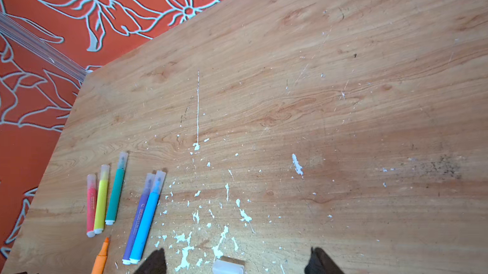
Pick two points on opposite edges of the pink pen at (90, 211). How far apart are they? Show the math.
Physical size ~ 13.3 cm
Edge pixels: (90, 237), (92, 174)
Size in pixels = sqrt((92 - 90)**2 + (237 - 174)**2) = 63 px
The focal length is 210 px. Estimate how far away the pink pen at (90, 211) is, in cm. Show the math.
Distance from the camera = focal length * physical size / size in pixels = 210 * 13.3 / 63 = 44.3 cm
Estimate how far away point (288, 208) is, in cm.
25.3
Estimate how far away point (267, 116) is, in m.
0.321
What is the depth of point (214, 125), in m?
0.367
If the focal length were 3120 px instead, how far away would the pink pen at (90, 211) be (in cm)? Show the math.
Distance from the camera = focal length * physical size / size in pixels = 3120 * 13.3 / 63 = 658.7 cm
